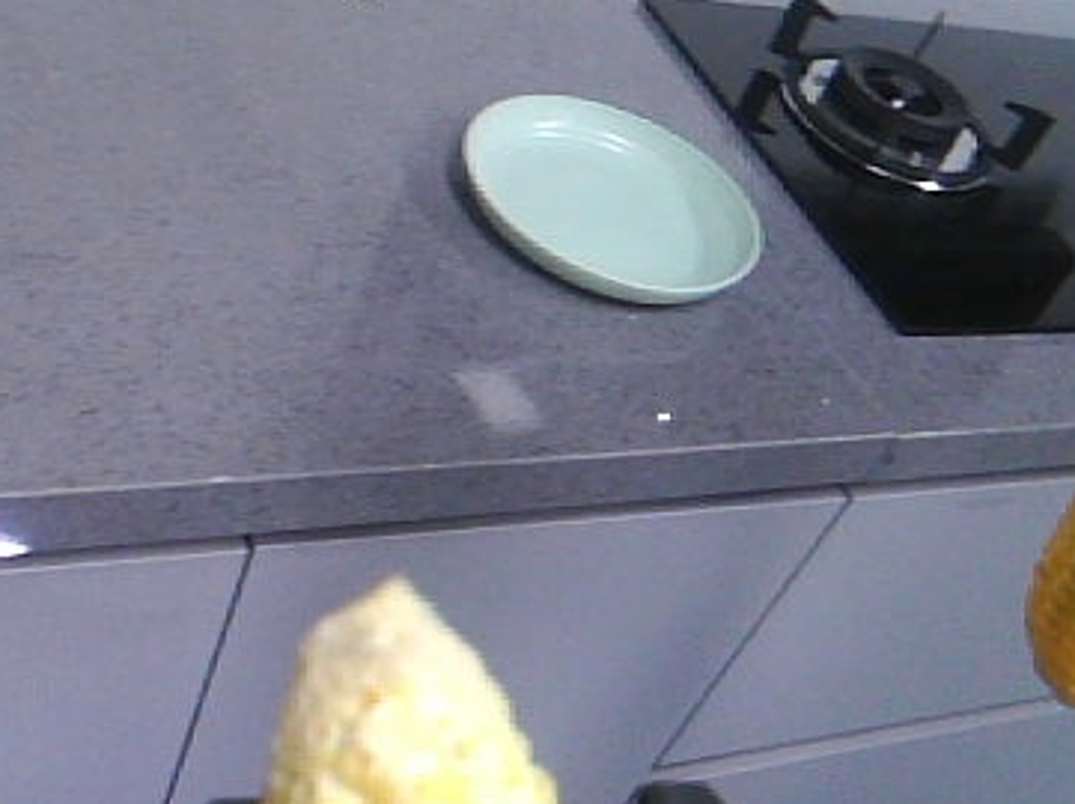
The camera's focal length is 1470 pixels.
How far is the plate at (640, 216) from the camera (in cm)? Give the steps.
Physical size ≈ 19.2 cm
Edges: (469, 131), (746, 269)
Size in the image = √((746 − 469)² + (269 − 131)²) = 309 px
Distance from the camera = focal length × physical size / size in the image = 1470 × 19.2 / 309 = 91.3 cm
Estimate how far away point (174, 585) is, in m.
0.735
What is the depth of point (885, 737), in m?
1.270
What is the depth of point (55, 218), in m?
0.769
